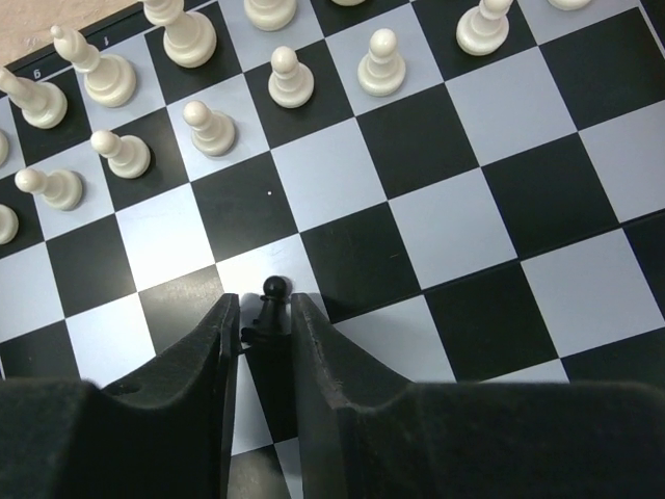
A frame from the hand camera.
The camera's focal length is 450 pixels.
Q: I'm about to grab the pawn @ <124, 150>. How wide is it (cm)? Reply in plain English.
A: It measures about 1.4 cm.
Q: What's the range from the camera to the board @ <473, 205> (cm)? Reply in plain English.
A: Close to 14.6 cm.
